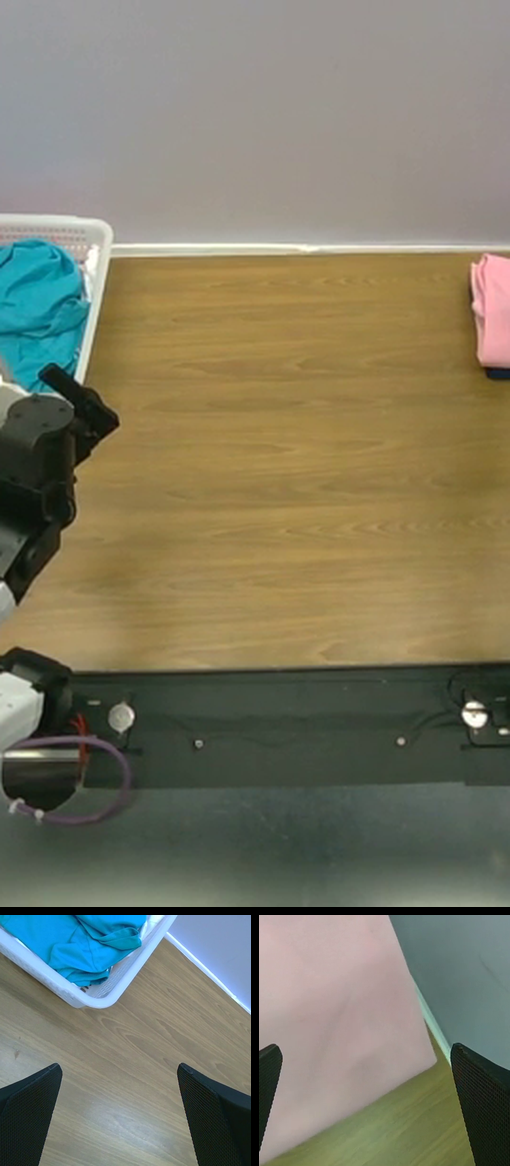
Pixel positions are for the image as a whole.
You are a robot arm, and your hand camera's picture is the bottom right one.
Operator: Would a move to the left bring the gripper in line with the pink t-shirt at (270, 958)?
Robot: yes
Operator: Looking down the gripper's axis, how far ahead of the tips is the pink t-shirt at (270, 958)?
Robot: 0.115 meters.
